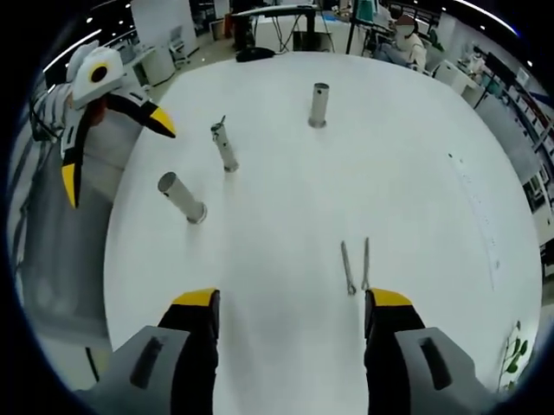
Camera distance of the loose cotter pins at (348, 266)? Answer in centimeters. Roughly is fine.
16 centimeters

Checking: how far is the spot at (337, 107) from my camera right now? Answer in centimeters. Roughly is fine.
26 centimeters

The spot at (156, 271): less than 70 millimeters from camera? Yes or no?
no

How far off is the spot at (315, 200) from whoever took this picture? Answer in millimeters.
190 millimeters

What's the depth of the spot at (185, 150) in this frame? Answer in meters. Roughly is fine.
0.23 meters

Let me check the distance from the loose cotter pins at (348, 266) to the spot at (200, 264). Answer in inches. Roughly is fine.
6 inches

